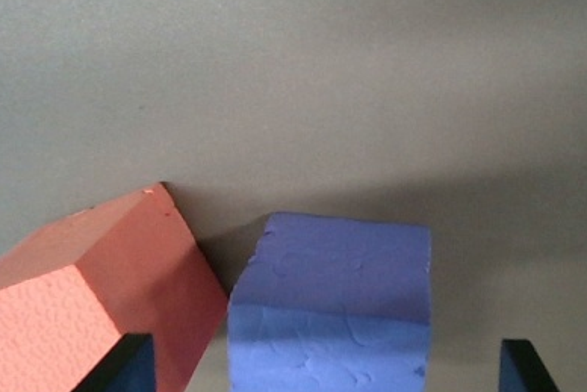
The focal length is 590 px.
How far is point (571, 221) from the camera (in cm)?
21.6
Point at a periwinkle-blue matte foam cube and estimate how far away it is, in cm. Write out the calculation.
Position in the image: (332, 295)
Edge pixels: (228, 329), (428, 350)
Span in pixels = √((428 − 228)² + (350 − 329)²) = 201 px
Actual span ≈ 6.0 cm
Distance from the camera = focal length × actual span ÷ span in pixels = 590 × 6.0 ÷ 201 = 17.6 cm
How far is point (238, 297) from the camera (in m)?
0.175
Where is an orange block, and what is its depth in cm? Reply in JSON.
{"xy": [120, 268], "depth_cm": 18.4}
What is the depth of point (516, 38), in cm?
19.5
